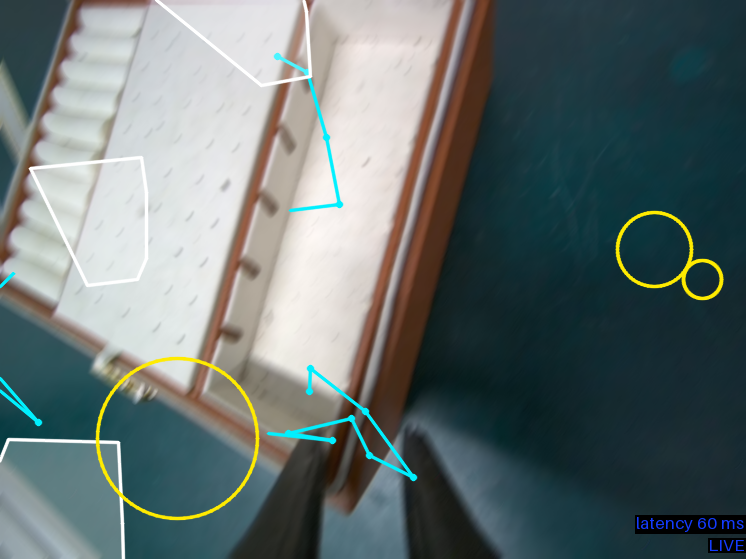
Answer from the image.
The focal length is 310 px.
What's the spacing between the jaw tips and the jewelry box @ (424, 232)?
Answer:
Approximately 0.065m.
